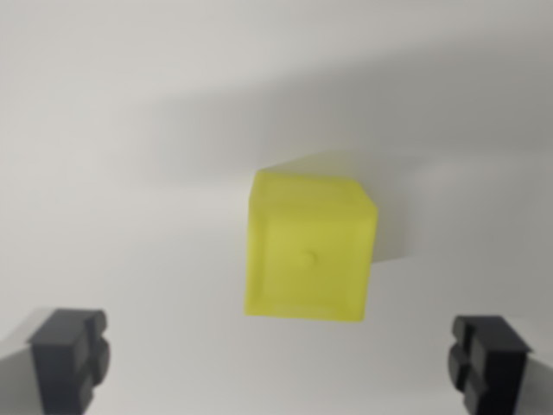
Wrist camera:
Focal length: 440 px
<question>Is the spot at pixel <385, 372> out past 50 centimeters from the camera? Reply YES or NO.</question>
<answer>NO.</answer>
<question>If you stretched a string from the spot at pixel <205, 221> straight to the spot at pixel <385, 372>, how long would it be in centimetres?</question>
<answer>About 14.2 centimeters apart.</answer>
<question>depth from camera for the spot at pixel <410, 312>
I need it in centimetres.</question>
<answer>Depth: 25.5 centimeters.</answer>
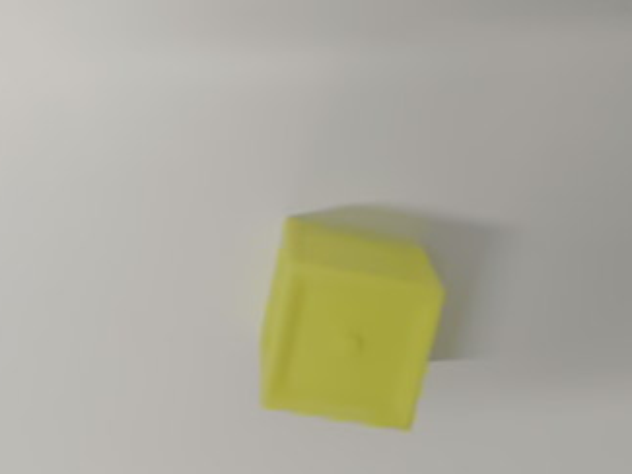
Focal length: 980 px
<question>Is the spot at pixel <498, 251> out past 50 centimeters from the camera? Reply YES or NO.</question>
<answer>NO.</answer>
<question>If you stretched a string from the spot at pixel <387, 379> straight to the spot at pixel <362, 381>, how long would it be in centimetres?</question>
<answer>About 0.9 centimeters apart.</answer>
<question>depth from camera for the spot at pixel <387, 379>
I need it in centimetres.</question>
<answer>Depth: 34.0 centimeters.</answer>
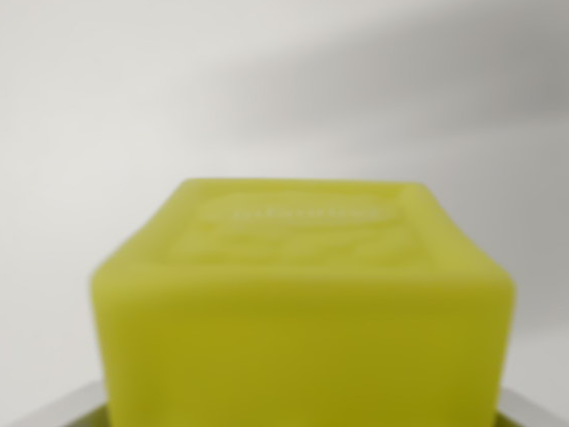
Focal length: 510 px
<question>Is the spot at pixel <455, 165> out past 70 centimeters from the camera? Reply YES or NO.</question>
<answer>NO.</answer>
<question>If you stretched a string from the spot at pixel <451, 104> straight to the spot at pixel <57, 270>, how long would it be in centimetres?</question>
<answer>About 27.5 centimeters apart.</answer>
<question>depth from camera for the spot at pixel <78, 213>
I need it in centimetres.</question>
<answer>Depth: 33.8 centimeters.</answer>
